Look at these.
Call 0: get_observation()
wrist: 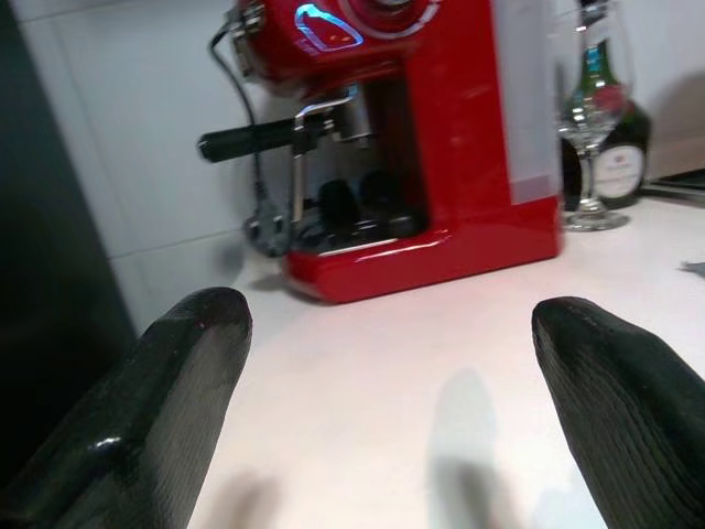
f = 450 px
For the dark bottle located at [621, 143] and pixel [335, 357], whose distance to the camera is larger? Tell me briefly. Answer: The dark bottle located at [621, 143].
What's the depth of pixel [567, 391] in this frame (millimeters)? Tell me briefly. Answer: Around 87 mm.
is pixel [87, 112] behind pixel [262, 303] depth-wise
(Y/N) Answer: Y
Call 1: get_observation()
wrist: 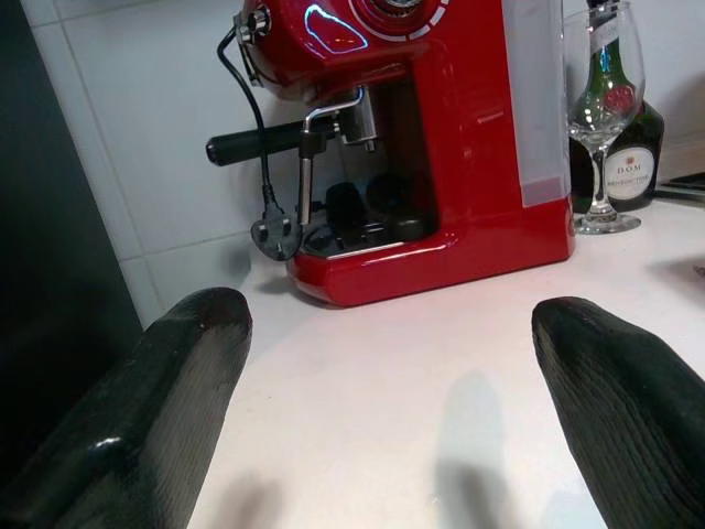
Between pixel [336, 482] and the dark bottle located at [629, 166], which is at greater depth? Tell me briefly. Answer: I think the dark bottle located at [629, 166].
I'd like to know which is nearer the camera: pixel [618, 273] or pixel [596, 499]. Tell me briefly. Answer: That's pixel [596, 499].
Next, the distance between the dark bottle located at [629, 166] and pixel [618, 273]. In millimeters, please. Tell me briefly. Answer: Looks like 192 mm.
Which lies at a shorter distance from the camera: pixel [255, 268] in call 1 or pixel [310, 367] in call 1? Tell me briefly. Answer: Looks like pixel [310, 367] in call 1.
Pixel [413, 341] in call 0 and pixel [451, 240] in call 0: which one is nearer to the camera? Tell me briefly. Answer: That would be pixel [413, 341] in call 0.
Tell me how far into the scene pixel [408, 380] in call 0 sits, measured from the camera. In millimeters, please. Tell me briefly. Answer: It's roughly 241 mm from the lens.
